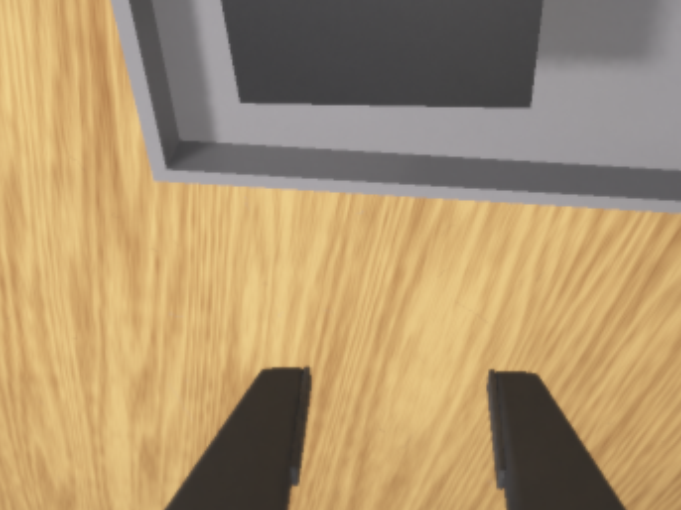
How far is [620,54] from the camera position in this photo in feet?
0.73

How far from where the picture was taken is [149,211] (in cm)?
29.5

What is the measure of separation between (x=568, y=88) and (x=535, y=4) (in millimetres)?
65

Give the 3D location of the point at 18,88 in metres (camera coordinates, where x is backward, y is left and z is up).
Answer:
(-0.263, 0.106, 0.055)

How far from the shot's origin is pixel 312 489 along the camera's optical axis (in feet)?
1.40

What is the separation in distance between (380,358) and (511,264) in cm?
8.0

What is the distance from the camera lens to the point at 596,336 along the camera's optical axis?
1.034ft

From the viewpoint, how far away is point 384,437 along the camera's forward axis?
0.38 m

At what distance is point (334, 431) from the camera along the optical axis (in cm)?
38.5

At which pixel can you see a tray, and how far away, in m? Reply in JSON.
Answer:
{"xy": [612, 60], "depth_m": 0.225}

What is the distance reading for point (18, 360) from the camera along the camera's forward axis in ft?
1.22

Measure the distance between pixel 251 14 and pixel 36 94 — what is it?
0.365ft

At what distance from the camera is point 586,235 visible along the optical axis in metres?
0.28

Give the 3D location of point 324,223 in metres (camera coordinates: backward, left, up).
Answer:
(-0.289, 0.006, 0.012)
